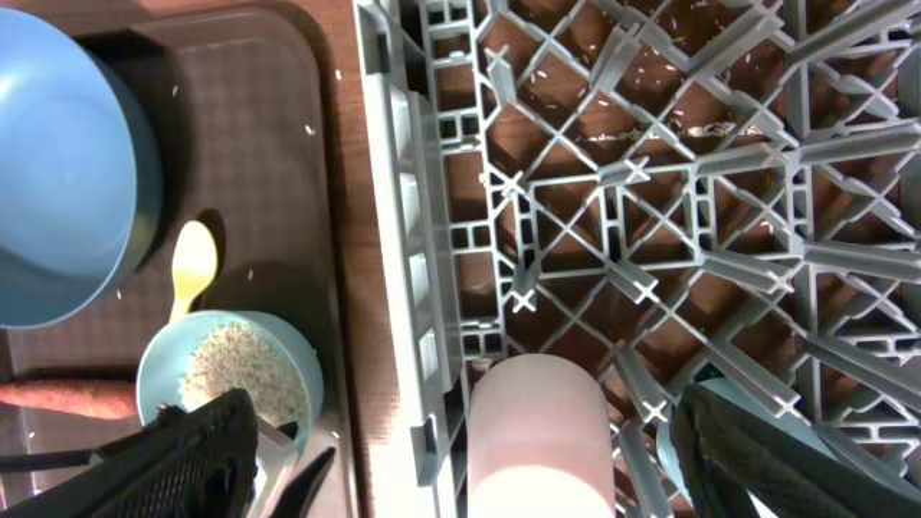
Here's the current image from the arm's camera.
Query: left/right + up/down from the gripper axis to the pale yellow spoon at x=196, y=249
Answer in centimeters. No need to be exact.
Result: It's 18 centimeters to the left and 6 centimeters down.
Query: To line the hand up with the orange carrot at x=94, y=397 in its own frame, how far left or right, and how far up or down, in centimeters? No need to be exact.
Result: To line the gripper up with the orange carrot at x=94, y=397 in its own frame, it should move 26 centimeters to the left and 16 centimeters down.
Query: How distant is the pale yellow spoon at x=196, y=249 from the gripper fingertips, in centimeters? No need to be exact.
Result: Something like 29 centimeters.
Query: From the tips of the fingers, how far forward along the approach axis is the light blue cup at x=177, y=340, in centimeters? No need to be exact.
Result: Roughly 18 centimeters.
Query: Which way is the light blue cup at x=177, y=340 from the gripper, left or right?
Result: From what I can see, left.
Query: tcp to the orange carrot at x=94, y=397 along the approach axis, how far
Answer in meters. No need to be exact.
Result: The orange carrot at x=94, y=397: 0.18 meters.
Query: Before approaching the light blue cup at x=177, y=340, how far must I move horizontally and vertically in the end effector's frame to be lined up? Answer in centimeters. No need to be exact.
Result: In the gripper frame, pointing the fingers straight at the light blue cup at x=177, y=340 calls for a shift of 18 centimeters to the left and 10 centimeters down.
